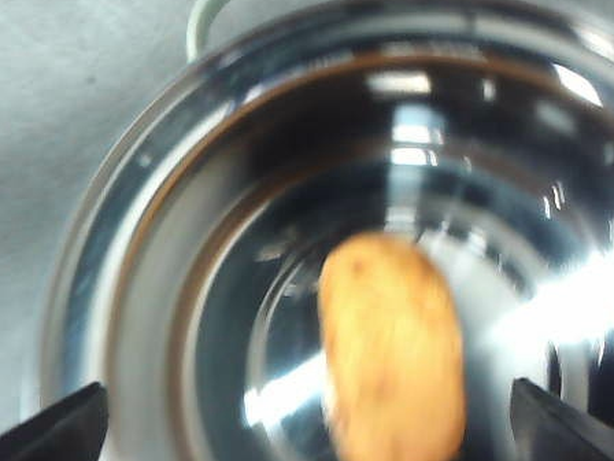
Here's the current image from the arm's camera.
Q1. The orange-brown potato at (392,361) and the surface at (73,420): distance, in centimeters? Reply in plain English.
A1. I get 13.1 cm.

Q2. The steamer at (172,268) and the surface at (247,51): distance, in centimeters? Reply in plain English.
A2. I get 8.2 cm.

Q3. The surface at (59,426) and the surface at (568,3): distance, in centimeters? Reply in plain English.
A3. I get 35.7 cm.

Q4. The surface at (291,362) and the surface at (267,32): distance, in centimeters? Reply in plain English.
A4. I get 14.6 cm.

